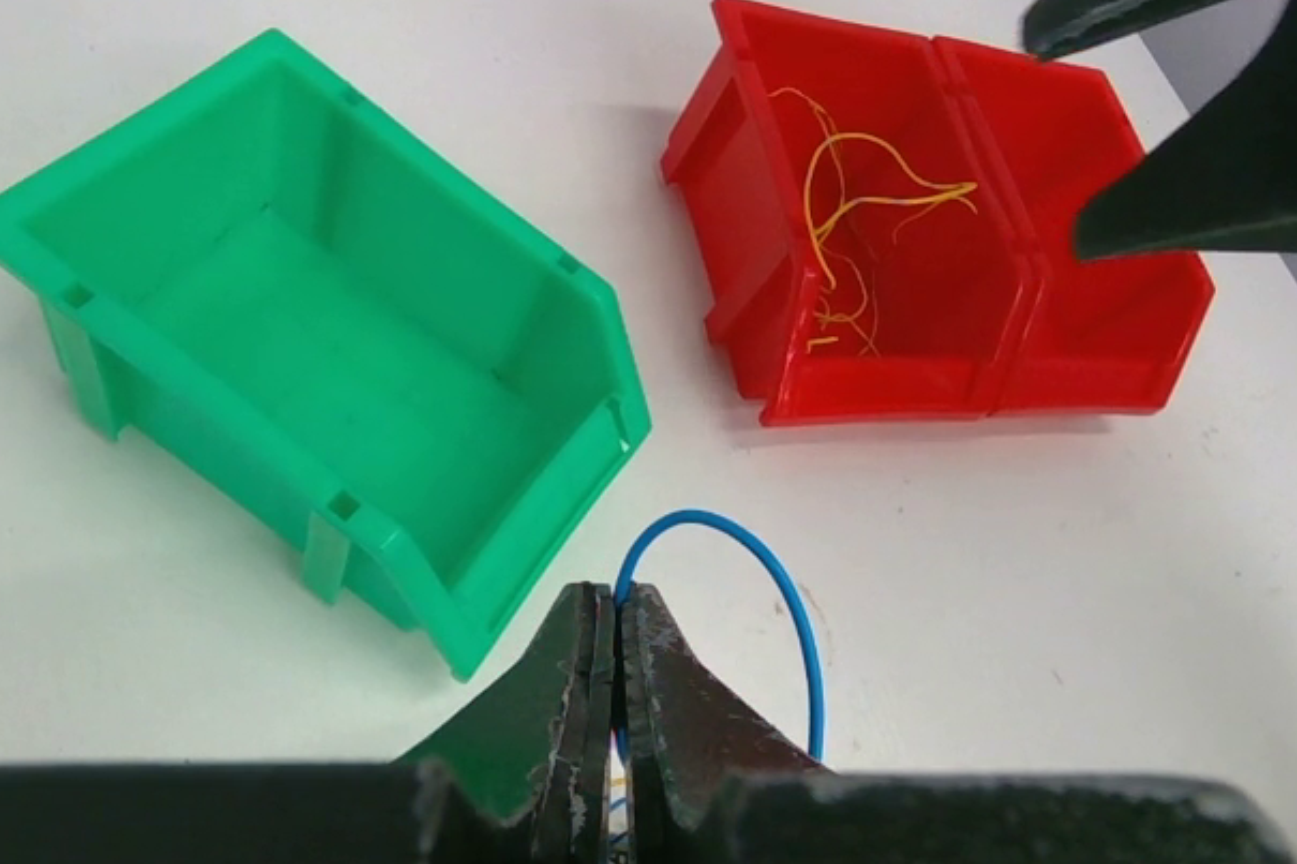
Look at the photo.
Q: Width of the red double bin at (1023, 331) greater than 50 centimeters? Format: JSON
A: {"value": false}
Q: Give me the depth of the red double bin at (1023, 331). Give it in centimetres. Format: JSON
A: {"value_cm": 40.8}
